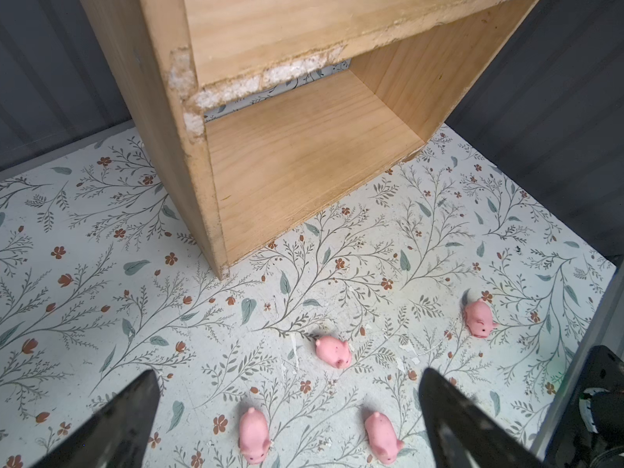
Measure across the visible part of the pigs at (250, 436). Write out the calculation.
Actual size ≈ 3.2 cm
Edges: (239, 436), (269, 436)
Apparent size = 269 − 239 = 30 px
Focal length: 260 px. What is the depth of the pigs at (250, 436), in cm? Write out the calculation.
Depth = focal length × actual size ÷ apparent size = 260 × 3.2 ÷ 30 = 27.7 cm
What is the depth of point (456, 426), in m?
0.07
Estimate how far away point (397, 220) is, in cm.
44.8
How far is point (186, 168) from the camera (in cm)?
15.6
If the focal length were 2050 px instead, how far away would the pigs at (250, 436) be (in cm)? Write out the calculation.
Depth = focal length × actual size ÷ apparent size = 2050 × 3.2 ÷ 30 = 218.7 cm
